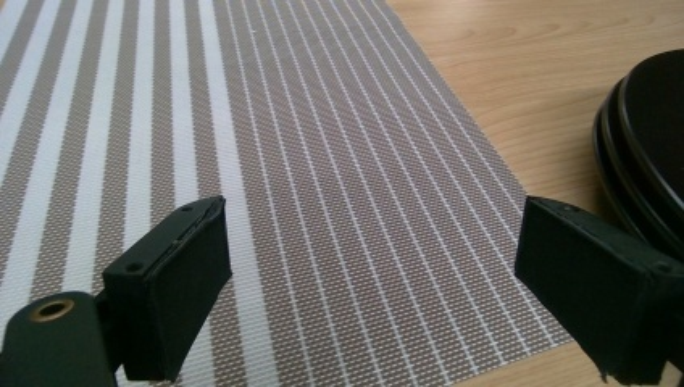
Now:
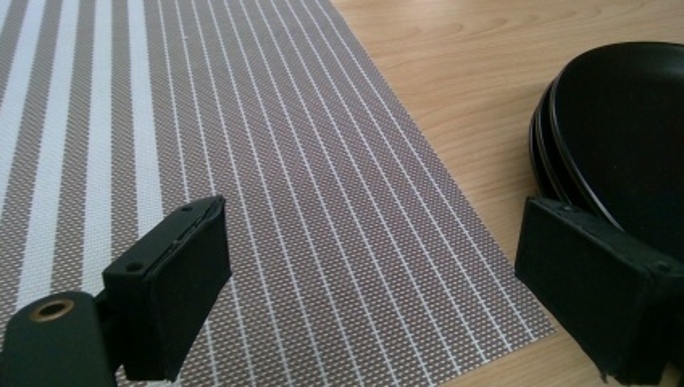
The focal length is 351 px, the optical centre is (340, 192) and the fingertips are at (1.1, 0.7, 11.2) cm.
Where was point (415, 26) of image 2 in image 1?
[468, 29]
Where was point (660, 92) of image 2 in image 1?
out of view
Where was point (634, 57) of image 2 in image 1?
out of view
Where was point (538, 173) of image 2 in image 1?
[605, 172]
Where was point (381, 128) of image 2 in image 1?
[442, 123]
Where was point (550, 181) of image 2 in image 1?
[619, 179]
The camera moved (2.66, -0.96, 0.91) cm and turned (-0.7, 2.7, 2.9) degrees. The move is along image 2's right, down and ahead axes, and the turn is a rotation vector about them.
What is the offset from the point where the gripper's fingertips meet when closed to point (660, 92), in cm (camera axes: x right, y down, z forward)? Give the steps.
Match in image 1: out of view, so can't triangulate
Depth by eye ≈ 20.7 cm
Right of the camera ≈ 19.1 cm
Down from the camera ≈ -6.0 cm
Offset = (right, down, depth) - fingertips = (19.1, -6.0, 20.7) - (1.1, 0.7, 11.2) = (18.0, -6.7, 9.5) cm
Between the fingers? no
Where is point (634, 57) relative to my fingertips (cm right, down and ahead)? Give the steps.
Match in image 1: out of view, so can't triangulate
Depth by eye ≈ 20.5 cm
Right of the camera ≈ 17.4 cm
Down from the camera ≈ -8.0 cm
Offset = (right, down, depth) - fingertips = (17.4, -8.0, 20.5) - (1.1, 0.7, 11.2) = (16.3, -8.7, 9.3) cm
Between the fingers? no
